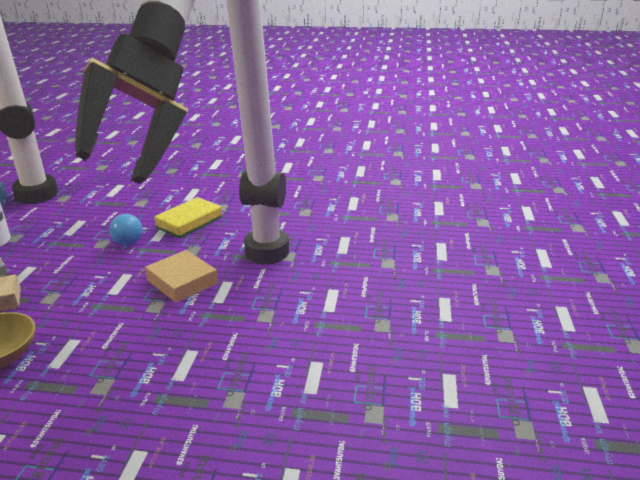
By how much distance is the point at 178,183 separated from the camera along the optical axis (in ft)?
4.283

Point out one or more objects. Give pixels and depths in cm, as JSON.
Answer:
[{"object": "sponge", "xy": [188, 217], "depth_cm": 110.2}, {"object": "box", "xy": [181, 275], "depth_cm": 92.5}]

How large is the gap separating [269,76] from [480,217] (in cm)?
124.4

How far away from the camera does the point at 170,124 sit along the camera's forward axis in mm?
531

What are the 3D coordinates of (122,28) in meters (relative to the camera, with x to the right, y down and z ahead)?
(-1.033, -1.107, 3.066)

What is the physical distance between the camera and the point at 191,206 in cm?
114.3

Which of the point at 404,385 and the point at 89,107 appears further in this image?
the point at 404,385

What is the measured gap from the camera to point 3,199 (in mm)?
1219

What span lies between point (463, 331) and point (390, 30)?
240.7 cm

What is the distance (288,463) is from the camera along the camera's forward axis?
641mm

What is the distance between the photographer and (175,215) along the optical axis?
43.68 inches

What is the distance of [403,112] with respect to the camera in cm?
174.4

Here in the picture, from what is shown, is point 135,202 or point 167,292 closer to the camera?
point 167,292

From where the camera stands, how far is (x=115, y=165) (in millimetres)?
1403

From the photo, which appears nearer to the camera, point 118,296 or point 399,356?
point 399,356

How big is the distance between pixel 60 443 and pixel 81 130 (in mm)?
386

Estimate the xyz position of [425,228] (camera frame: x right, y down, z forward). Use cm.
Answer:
(20.0, -2.2, 110.9)

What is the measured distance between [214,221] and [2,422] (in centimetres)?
53.9
